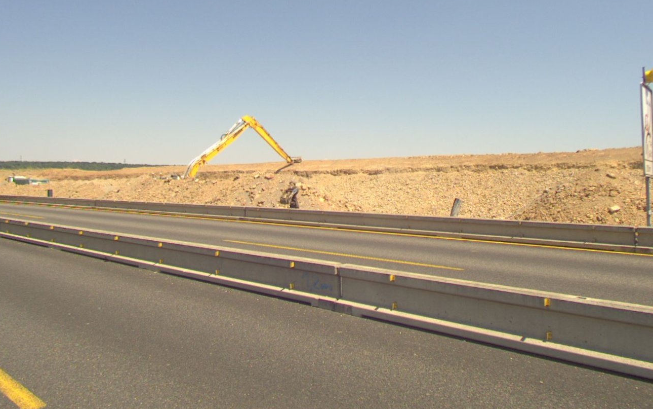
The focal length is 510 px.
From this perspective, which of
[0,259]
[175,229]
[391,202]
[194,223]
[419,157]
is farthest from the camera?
[419,157]

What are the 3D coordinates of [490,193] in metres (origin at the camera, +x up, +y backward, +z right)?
(0.80, -38.85, 12.58)

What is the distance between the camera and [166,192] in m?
31.6

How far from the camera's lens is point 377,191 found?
151 ft

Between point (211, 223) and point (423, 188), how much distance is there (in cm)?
2885

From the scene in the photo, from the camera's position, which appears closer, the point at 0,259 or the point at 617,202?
the point at 0,259

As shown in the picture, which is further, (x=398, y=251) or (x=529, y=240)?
(x=529, y=240)

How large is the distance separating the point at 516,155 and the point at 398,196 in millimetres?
10220

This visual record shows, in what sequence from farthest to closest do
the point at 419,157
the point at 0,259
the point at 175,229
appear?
the point at 419,157 → the point at 175,229 → the point at 0,259

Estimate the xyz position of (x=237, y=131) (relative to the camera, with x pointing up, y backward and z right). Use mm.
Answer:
(7385, -52130, -9214)

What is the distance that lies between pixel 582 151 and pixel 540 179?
3933 mm

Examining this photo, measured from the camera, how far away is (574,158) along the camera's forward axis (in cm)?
3777

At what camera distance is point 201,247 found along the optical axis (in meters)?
11.2

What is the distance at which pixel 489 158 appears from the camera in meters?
42.7

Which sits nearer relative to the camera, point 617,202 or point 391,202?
point 617,202

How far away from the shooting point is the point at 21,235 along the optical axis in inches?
490

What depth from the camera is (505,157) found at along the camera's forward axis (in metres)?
41.8

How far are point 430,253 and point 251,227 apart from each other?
23.5ft

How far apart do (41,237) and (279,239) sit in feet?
17.7

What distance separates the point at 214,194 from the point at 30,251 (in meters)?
16.6

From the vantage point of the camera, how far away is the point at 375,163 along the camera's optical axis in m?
50.4

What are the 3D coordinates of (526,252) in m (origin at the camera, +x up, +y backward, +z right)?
(-0.89, -9.99, 3.92)

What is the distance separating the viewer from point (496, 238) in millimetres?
11730
